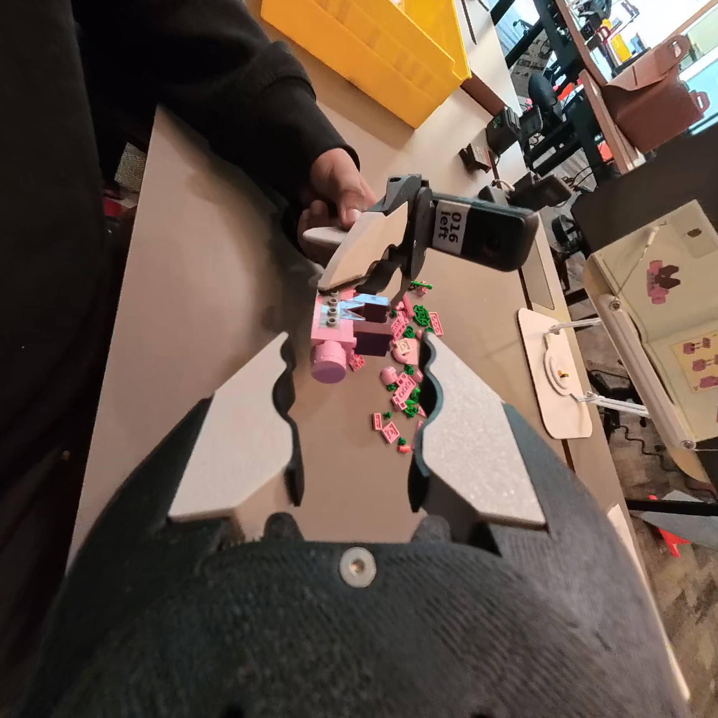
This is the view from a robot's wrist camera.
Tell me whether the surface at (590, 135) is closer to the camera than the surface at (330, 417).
Nope

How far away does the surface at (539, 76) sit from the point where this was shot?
92.6 inches

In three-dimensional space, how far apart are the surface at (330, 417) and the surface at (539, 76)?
133.4 inches

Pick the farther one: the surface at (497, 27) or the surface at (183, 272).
The surface at (497, 27)

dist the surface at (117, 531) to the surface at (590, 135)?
99.2 inches

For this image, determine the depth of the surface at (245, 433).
3.1 inches

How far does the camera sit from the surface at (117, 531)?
2.3 inches

